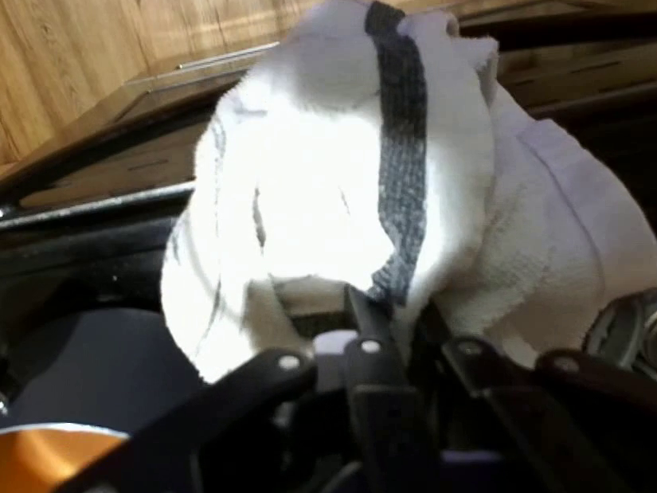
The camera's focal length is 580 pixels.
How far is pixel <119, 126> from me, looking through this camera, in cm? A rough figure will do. 44 centimetres
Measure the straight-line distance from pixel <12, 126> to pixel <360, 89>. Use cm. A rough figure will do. 137 centimetres
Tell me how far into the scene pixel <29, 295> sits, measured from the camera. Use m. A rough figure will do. 0.43 metres
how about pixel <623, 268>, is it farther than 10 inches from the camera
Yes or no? No
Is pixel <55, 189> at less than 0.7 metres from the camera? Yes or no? Yes
